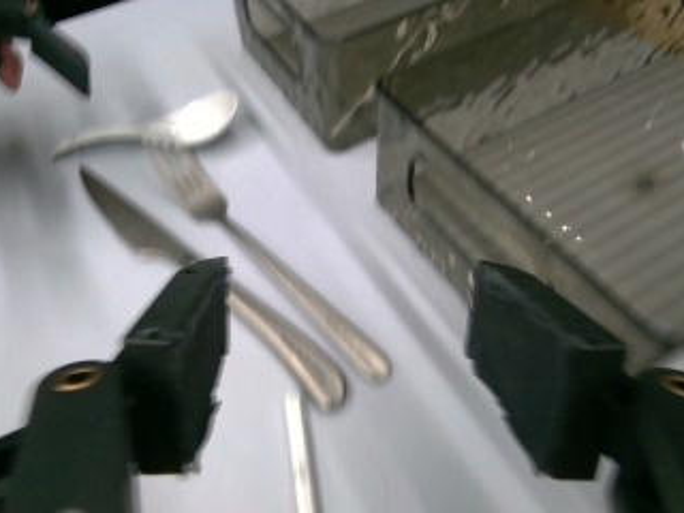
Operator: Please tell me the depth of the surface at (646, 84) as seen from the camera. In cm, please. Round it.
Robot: Somewhere near 32cm.
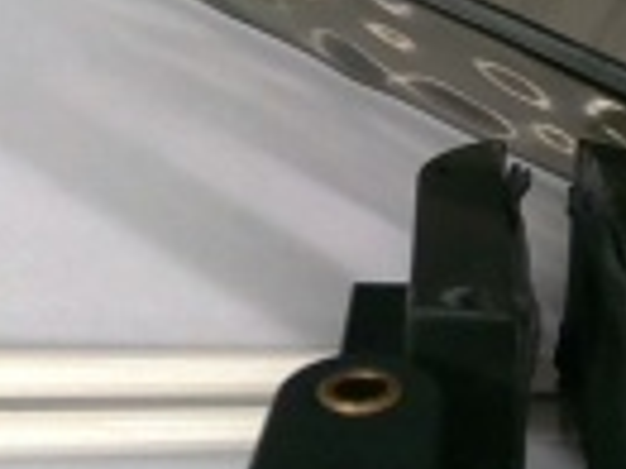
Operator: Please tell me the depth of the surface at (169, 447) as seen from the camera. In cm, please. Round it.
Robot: Somewhere near 10cm.
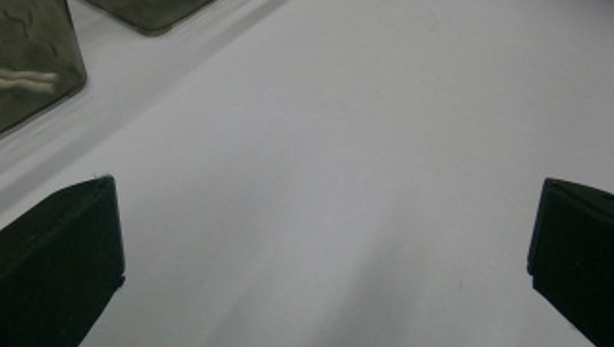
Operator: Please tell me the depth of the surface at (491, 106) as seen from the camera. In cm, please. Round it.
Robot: Somewhere near 22cm.
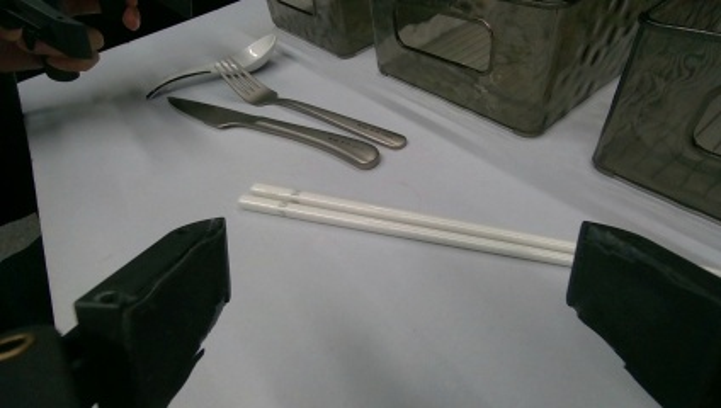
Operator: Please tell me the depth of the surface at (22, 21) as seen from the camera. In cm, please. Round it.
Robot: Somewhere near 22cm.
